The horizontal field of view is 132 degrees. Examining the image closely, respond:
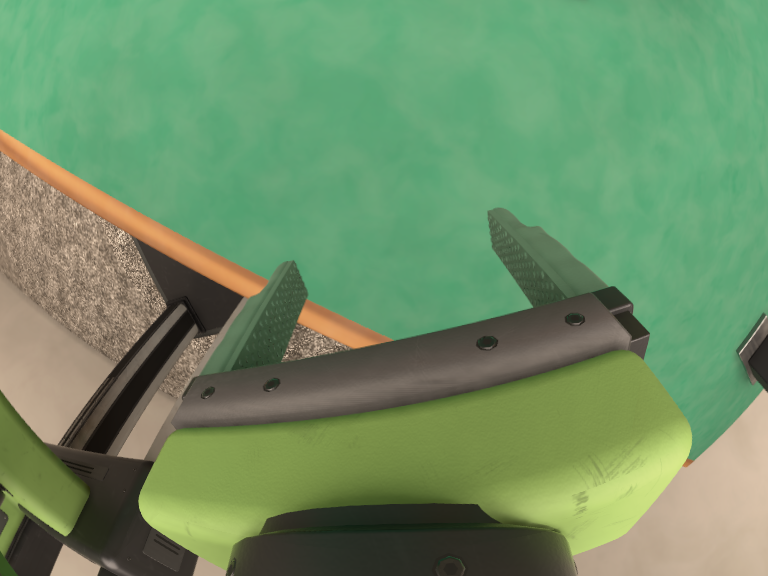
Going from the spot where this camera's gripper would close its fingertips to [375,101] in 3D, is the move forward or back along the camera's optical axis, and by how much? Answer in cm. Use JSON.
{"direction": "forward", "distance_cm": 5.7}

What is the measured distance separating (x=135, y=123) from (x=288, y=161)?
17.6 centimetres

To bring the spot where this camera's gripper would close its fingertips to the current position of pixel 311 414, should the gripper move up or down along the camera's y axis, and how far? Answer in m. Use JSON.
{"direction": "down", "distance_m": 0.045}

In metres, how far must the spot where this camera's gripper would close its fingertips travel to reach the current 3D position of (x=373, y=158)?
0.121

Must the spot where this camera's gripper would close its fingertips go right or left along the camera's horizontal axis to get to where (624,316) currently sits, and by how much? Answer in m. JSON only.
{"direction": "right", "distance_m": 0.060}

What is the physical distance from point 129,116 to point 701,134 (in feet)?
2.010

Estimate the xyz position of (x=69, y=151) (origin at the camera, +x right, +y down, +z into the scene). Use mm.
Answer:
(-368, -160, 242)

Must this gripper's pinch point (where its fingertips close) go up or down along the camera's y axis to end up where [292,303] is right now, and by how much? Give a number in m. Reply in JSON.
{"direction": "down", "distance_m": 0.027}

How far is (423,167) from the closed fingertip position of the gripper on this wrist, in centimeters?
12.1

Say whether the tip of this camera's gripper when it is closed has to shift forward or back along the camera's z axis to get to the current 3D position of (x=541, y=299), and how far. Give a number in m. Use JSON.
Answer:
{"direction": "back", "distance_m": 0.070}

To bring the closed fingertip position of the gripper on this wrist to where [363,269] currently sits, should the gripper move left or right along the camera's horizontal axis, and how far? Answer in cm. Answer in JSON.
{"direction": "left", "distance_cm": 2.5}

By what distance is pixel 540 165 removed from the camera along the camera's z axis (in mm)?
262

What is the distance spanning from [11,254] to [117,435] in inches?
74.90

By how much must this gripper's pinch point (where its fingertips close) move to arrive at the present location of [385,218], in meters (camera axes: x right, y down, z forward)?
(-0.004, -0.042, 0.106)

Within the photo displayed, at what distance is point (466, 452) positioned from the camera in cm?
4.6

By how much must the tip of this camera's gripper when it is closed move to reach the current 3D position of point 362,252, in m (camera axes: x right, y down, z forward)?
(-0.025, -0.014, 0.121)

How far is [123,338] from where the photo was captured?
1378mm

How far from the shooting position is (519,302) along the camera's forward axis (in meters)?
0.330

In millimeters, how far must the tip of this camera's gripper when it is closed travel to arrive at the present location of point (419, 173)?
118

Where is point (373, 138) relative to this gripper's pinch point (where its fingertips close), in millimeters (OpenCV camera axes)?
(-14, -104, 72)
